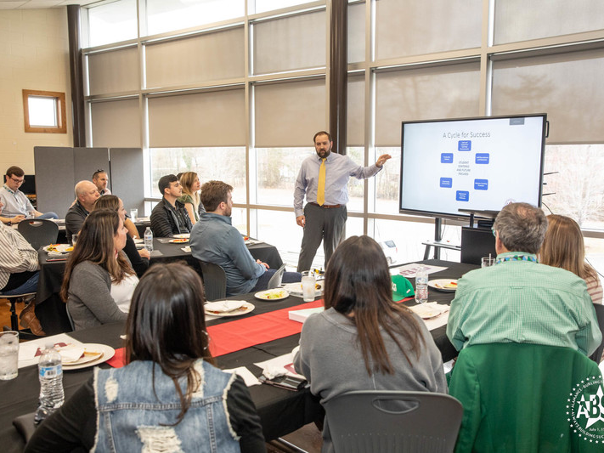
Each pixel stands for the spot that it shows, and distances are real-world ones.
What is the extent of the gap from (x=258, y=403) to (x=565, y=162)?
4.33m

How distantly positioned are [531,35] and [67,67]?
7517mm

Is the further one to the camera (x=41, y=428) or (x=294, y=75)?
(x=294, y=75)

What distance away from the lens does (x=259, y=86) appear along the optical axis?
6.92 metres

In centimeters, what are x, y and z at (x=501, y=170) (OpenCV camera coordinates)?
(162, -45, 429)

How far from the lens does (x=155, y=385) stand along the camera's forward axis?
1.14m

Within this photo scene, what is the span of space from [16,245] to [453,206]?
3544 mm

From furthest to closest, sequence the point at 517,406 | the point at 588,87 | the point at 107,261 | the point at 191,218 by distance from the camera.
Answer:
the point at 191,218 → the point at 588,87 → the point at 107,261 → the point at 517,406

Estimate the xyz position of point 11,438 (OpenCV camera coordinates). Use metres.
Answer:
(-0.74, 0.54, 1.35)

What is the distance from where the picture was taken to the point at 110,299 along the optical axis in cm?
237

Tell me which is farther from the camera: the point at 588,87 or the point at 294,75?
the point at 294,75

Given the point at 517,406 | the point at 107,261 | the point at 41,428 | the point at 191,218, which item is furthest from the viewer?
the point at 191,218

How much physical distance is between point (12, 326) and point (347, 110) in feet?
13.1

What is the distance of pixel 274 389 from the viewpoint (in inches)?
63.7

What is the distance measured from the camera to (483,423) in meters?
1.70

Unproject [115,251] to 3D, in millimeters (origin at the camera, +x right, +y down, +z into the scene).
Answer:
(-881, 117, 2519)

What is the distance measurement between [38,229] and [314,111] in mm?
3267

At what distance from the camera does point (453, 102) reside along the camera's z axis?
5.31 m

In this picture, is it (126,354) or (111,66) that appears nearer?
(126,354)

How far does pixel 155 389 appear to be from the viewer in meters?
1.14

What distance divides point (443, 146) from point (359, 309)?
11.3 ft

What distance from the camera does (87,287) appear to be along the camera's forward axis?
2348 mm

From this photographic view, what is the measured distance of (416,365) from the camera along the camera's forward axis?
59.0 inches
